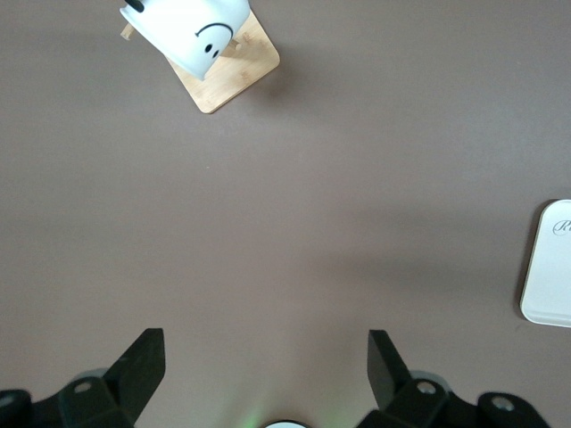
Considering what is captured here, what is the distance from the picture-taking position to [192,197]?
0.625 metres

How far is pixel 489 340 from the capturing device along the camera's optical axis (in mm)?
623

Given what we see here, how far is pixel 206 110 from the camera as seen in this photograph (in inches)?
23.09

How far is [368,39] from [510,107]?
255 mm

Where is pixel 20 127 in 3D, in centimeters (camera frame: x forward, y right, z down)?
(62.9, -49.3, -16.5)

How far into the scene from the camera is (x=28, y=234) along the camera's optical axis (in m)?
0.663

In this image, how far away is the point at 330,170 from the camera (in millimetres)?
596

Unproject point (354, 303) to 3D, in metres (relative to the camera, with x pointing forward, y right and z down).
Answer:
(0.632, 0.121, 0.157)

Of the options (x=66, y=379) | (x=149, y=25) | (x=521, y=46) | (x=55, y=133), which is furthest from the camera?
(x=66, y=379)

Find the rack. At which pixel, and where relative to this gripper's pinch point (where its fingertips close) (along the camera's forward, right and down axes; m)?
(238, 78), offset (0.409, -0.072, -0.295)

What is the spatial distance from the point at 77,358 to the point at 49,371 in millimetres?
71

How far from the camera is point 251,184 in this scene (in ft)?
2.006

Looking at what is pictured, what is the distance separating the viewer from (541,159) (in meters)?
0.564

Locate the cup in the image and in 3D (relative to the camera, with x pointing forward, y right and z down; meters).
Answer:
(192, 31), at (0.319, -0.089, -0.173)

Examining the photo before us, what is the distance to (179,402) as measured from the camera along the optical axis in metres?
0.697

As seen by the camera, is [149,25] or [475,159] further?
[475,159]

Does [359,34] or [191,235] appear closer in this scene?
[359,34]

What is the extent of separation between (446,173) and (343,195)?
0.177m

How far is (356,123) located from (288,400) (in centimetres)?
54.0
